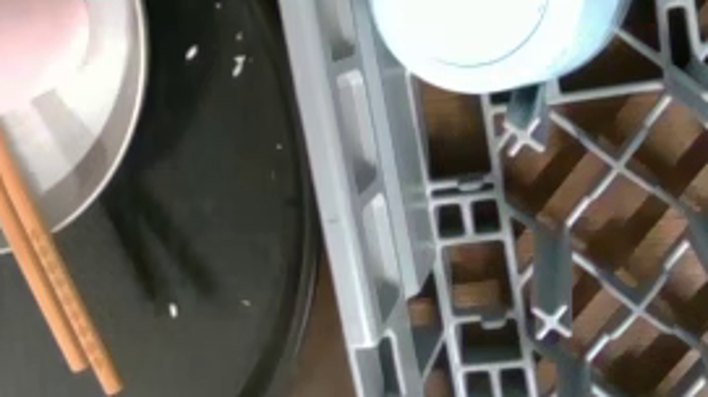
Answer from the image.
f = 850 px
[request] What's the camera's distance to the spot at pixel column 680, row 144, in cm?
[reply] 30
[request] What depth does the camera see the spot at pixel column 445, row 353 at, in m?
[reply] 0.34
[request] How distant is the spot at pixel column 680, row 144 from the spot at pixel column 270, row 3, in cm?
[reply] 16
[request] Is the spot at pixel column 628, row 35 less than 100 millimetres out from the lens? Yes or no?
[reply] no
